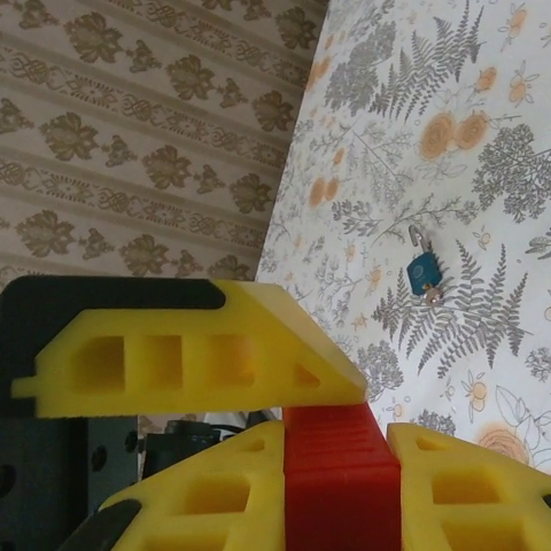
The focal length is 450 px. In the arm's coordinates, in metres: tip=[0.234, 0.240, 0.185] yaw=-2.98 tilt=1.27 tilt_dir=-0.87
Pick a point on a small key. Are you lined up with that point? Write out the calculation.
Small key: at (425, 276)
Going straight down, the gripper lands at: (340, 445)
Gap right in the image ~ -0.129 m (as if seen from straight overhead; perspective puts the point's pixel right of the landing spot)
Gap up in the image ~ 0.148 m
Image right, in the arm's axes = (cos(yaw), sin(yaw)) = (cos(-2.98), sin(-2.98)) = (-0.987, -0.161)
Image up, in the arm's axes = (-sin(yaw), cos(yaw)) = (0.161, -0.987)
Move = gap right * image right + gap up * image up = -0.129 * (-0.987, -0.161) + 0.148 * (0.161, -0.987) = (0.151, -0.125) m
Goal = tip + move = (0.234, 0.240) + (0.151, -0.125) = (0.385, 0.115) m
Length of the move = sqrt(0.151**2 + (-0.125)**2) = 0.196 m
Lined up (within 0.02 m)? 0.196 >= 0.02, so no
